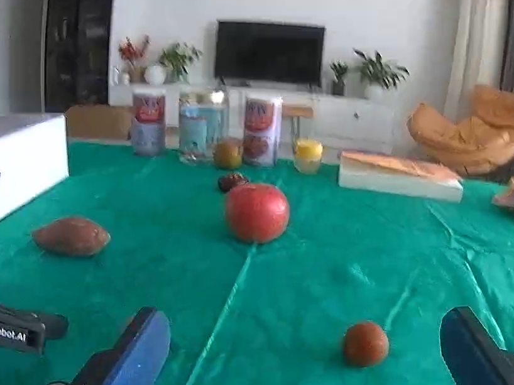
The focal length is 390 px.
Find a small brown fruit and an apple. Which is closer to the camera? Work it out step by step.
Small brown fruit: at (364, 343), depth ≈ 24.8 cm
Apple: at (256, 212), depth ≈ 39.0 cm
Depths: 24.8 < 39.0
Closer: small brown fruit
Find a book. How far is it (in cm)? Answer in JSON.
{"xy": [399, 177], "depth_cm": 60.9}
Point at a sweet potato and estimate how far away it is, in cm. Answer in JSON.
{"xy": [70, 235], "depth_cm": 32.4}
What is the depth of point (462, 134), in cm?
225.8
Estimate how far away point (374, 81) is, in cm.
287.0
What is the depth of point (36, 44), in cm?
351.2
